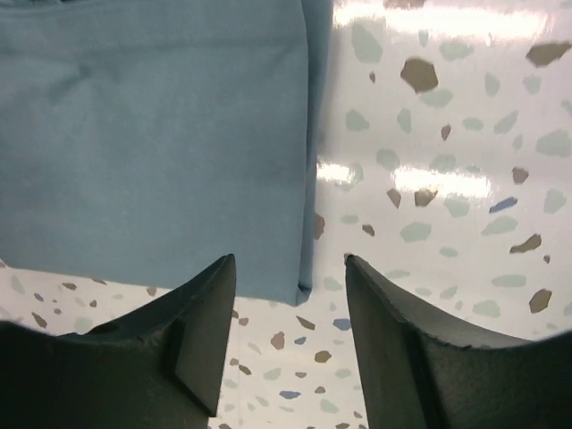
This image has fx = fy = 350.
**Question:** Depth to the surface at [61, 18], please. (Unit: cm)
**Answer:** 18.4

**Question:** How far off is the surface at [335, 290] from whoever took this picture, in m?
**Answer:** 0.264

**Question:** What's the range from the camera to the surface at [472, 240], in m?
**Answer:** 0.228

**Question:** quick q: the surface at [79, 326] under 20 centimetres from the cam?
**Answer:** no

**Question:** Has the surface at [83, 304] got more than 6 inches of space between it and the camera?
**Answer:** yes

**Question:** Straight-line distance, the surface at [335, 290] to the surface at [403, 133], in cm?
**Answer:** 12.3

